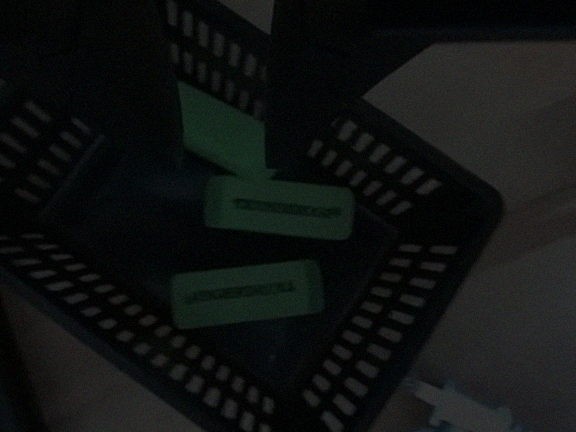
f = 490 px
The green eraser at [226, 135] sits 7.6 inches from the camera.
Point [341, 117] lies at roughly 6.7 inches from the camera.
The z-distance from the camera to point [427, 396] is 7.2 inches.
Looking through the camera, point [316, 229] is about 7.7 inches away.
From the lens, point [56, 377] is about 7.4 inches away.
